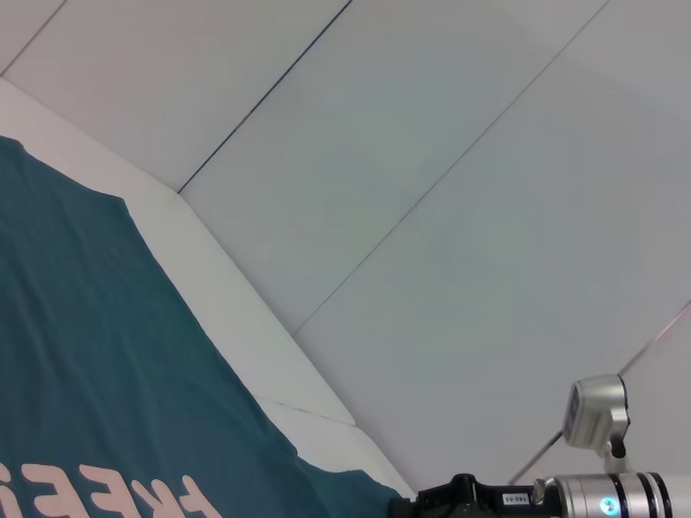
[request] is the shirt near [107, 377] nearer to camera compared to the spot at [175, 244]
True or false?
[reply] true
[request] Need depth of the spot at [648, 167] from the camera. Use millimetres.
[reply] 860
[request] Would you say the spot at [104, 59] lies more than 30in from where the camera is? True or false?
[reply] true
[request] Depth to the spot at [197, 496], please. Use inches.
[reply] 17.6
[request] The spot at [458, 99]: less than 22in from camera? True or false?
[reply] false
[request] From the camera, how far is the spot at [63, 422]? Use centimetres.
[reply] 39.7
